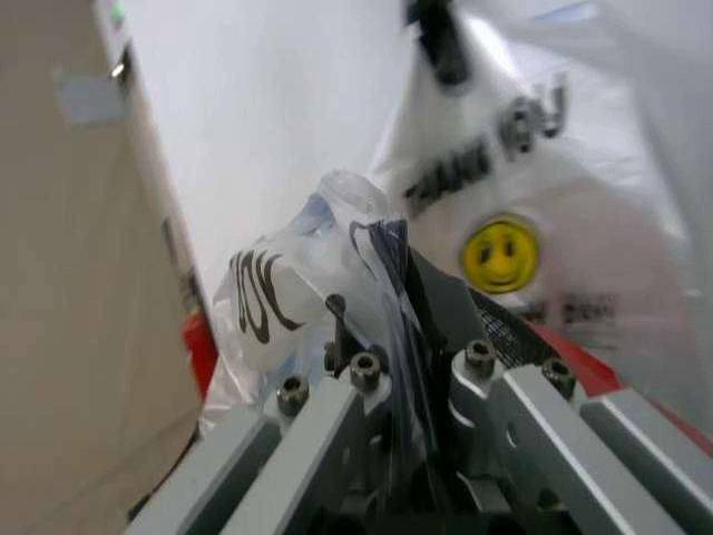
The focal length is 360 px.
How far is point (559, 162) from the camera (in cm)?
30.1
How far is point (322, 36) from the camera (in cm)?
52.5
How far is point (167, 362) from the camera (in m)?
2.008
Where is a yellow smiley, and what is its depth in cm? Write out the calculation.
Location: (501, 255)
Opposite edges: (477, 231), (527, 281)
Span in pixels = sqrt((527 - 477)^2 + (281 - 231)^2) = 71 px
True span: about 7.3 cm
Distance = focal length * true span / span in pixels = 360 * 7.3 / 71 = 37.0 cm
